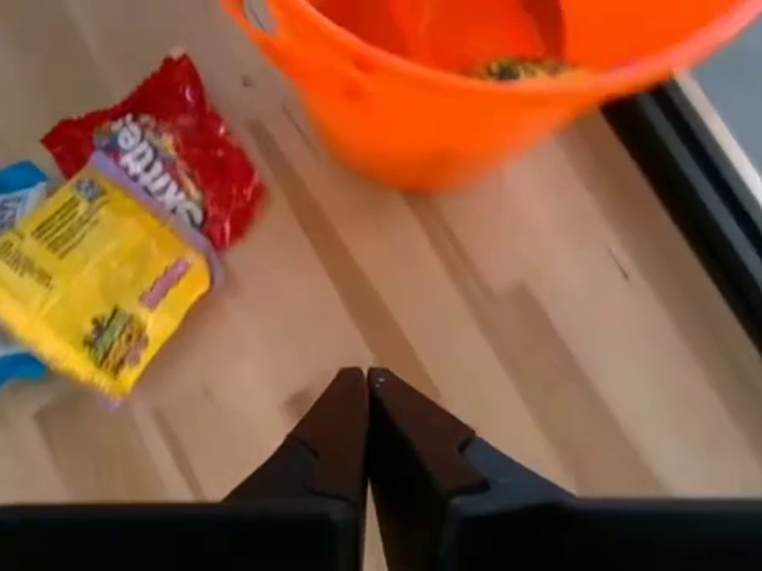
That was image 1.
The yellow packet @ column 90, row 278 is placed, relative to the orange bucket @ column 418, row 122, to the left in this shot.
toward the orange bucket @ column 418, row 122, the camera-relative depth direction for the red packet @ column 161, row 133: closer
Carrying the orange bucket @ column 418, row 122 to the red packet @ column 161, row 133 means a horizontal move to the left in the frame.
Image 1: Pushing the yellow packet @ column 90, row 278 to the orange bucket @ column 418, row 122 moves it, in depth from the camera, closer
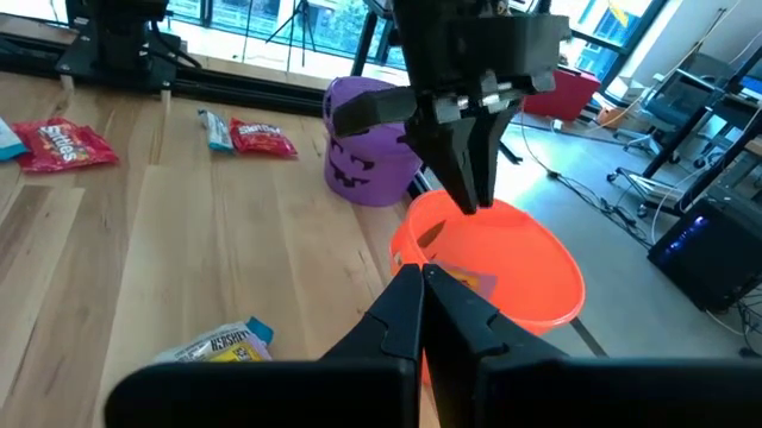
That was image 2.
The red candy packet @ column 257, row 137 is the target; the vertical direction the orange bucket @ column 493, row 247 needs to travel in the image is up.
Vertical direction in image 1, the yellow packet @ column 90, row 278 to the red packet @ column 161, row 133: up.
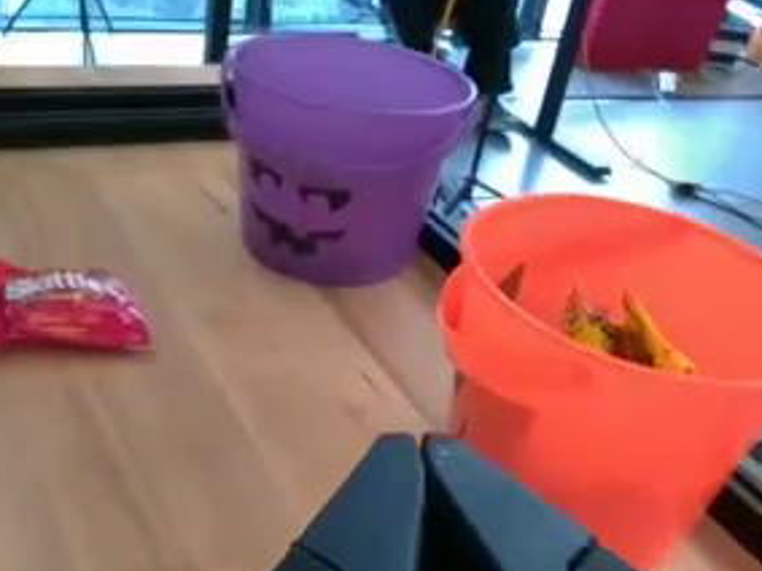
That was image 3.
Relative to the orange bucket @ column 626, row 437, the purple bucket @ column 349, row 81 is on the left in the image.
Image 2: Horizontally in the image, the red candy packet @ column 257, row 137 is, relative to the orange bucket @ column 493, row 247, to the left.
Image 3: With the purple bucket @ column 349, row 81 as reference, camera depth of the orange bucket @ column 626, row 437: closer.
